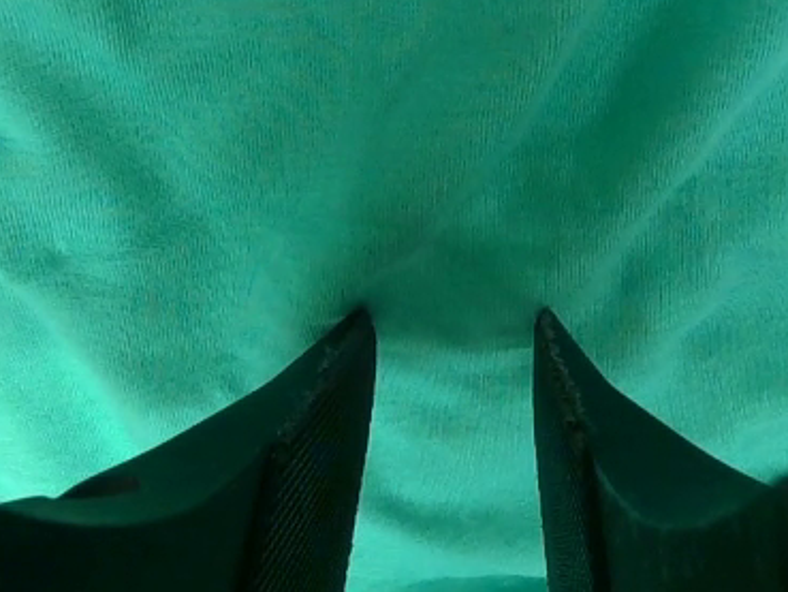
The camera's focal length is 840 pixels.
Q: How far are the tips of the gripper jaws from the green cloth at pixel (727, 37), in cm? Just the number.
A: 7.0
